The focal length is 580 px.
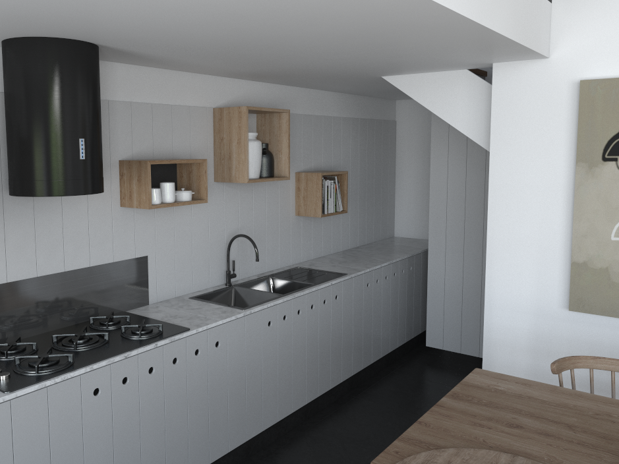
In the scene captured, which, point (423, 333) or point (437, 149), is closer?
point (437, 149)

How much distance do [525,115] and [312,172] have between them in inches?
68.7

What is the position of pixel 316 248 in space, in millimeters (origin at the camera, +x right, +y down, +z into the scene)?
(54, 135, 4916)

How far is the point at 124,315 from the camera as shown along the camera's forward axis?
3.07 m

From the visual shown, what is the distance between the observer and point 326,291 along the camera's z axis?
402 cm

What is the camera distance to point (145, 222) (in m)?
3.37

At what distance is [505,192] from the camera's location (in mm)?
3396

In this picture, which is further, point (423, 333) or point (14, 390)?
point (423, 333)

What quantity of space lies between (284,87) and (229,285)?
5.15ft

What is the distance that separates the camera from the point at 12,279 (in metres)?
2.73

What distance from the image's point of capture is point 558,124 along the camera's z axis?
3.19 m

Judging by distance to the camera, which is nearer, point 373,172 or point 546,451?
point 546,451

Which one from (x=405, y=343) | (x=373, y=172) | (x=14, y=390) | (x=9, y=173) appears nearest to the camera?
(x=14, y=390)

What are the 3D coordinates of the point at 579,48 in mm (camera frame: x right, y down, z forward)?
(1409, -962, 3091)

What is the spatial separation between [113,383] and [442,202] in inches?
125

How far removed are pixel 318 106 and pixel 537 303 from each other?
2.35 m

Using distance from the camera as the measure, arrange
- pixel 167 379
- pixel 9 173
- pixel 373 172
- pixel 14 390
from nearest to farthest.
pixel 14 390, pixel 9 173, pixel 167 379, pixel 373 172

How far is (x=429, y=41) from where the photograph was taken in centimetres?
261

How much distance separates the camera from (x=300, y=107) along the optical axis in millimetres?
4574

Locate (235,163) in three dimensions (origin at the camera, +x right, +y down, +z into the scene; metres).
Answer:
(-0.47, -0.44, 3.70)

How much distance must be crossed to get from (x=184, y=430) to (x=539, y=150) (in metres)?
2.42

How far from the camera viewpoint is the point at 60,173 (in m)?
2.46

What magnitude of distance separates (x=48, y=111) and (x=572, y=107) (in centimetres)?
262
